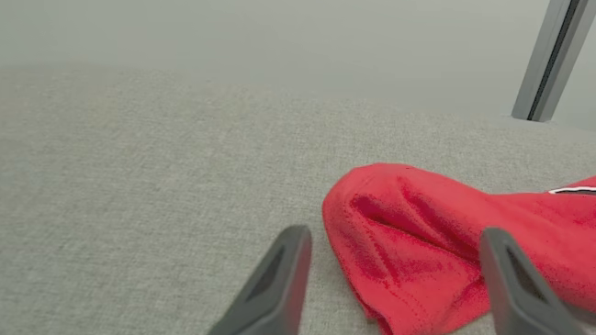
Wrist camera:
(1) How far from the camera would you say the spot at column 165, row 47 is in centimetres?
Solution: 72.4 cm
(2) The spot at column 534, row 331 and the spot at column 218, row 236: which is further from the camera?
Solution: The spot at column 218, row 236
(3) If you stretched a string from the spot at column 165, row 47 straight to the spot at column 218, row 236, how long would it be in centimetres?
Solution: 55.2 cm
